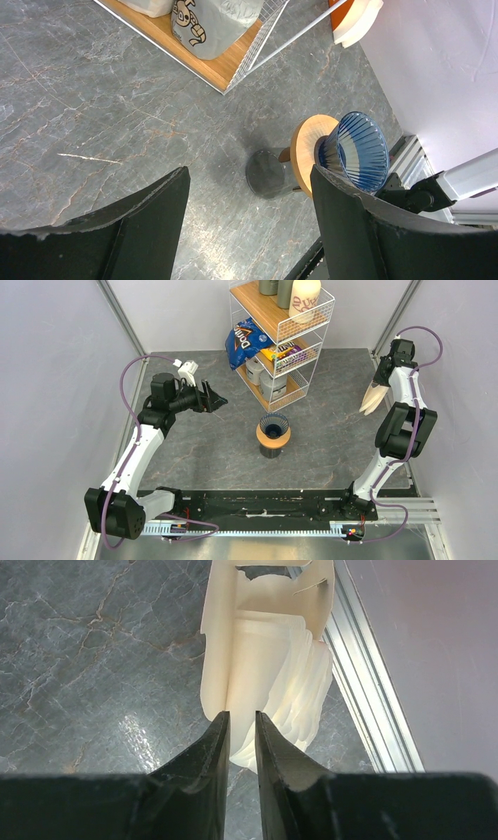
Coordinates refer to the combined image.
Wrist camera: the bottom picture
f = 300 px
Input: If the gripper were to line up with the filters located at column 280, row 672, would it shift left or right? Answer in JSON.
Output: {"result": "right"}
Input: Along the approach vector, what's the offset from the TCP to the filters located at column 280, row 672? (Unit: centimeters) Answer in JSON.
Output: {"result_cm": 4.3}
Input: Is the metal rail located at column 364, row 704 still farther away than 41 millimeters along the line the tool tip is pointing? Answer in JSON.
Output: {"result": true}
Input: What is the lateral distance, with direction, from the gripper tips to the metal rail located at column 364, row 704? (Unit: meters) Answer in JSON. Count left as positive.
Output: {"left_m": -0.114}
